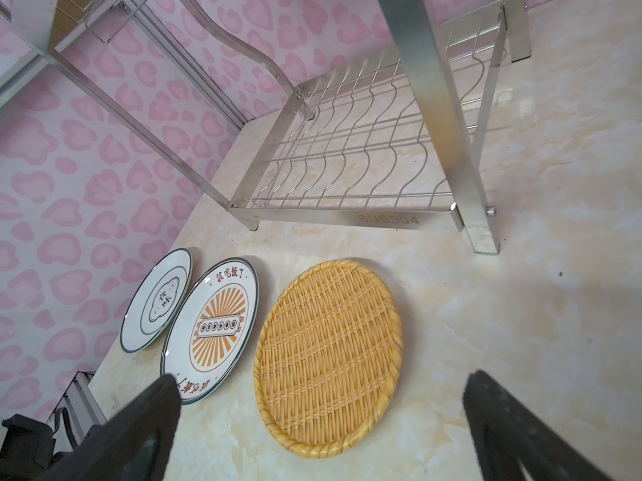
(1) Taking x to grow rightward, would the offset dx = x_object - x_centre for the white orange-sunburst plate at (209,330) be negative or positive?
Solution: Negative
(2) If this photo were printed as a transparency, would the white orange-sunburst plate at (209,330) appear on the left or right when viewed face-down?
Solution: Right
